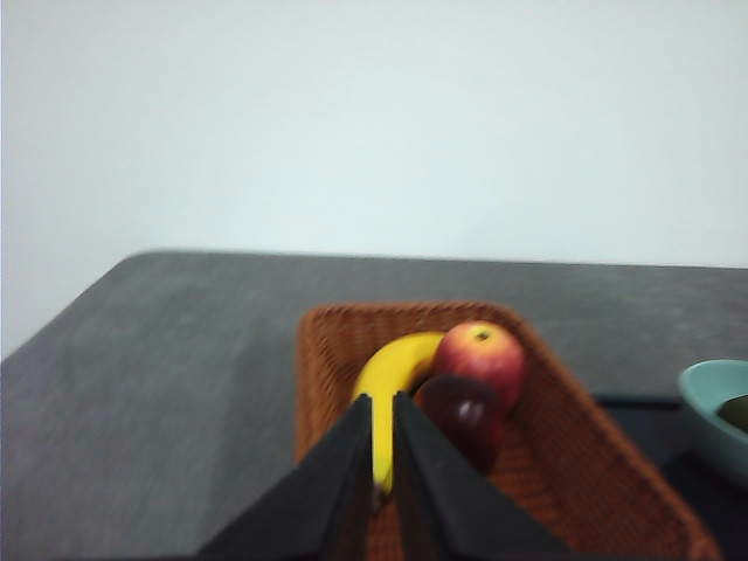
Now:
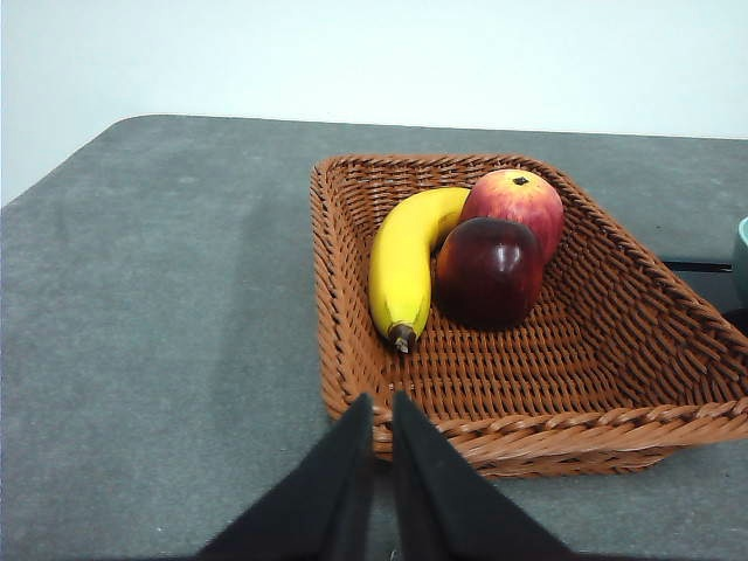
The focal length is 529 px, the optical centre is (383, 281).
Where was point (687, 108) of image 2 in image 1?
[648, 240]
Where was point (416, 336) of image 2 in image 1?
[387, 492]
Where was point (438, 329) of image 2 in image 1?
hidden
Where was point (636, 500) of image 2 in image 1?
out of view
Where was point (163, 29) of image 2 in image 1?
[173, 177]
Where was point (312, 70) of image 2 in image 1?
[306, 210]
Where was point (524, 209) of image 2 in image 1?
[485, 364]
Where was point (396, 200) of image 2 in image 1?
[375, 346]
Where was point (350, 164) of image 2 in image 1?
[333, 313]
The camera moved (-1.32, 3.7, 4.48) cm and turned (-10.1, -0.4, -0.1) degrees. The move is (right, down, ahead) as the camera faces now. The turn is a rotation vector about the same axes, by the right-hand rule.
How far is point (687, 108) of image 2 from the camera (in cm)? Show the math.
In image 1: (648, 240)
Lens distortion: small
Corrected for the turn = (648, 240) rotated by (10.1, 0.4, 0.1) degrees = (661, 144)
Shift in y = 144 - 108 = 36 px
Pixels from centre = 144 - 281 = -137 px
Depth = (focal length × move down - pixels from centre × move ahead) / shift = (529 × 3.7 - (-137) × 4.48) / 36 = (1957.3 - (-613.76)) / 36 = 2571.06 / 36 = 71.4 cm
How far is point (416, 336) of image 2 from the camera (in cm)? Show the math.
In image 1: (387, 492)
Lens distortion: small
Corrected for the turn = (387, 492) rotated by (10.1, 0.4, 0.1) degrees = (390, 390)
Shift in y = 390 - 336 = 54 px
Pixels from centre = 390 - 281 = 109 px
Depth = (focal length × move down - pixels from centre × move ahead) / shift = (529 × 3.7 - 109 × 4.48) / 54 = (1957.3 - 488.32) / 54 = 1468.98 / 54 = 27.2 cm
